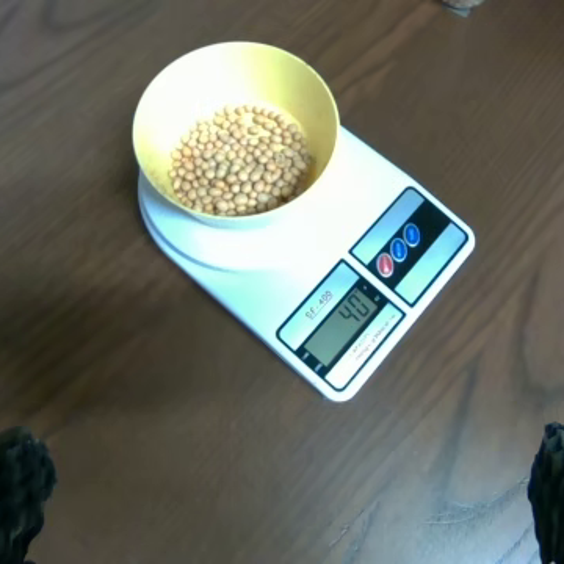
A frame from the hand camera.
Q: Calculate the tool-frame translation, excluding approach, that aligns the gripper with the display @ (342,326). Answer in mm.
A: right by 30mm, down by 95mm
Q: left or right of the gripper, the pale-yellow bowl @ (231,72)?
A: left
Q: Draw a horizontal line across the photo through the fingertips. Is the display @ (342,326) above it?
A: yes
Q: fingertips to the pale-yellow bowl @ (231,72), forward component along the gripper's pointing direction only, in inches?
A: 11.0in
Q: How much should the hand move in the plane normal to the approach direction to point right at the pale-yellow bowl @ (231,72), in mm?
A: left by 41mm, up by 50mm
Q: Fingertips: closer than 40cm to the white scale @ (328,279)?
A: yes
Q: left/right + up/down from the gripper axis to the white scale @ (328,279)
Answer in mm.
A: right by 22mm, down by 71mm
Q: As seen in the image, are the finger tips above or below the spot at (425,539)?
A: above
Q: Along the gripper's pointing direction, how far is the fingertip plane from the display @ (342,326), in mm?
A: 207mm
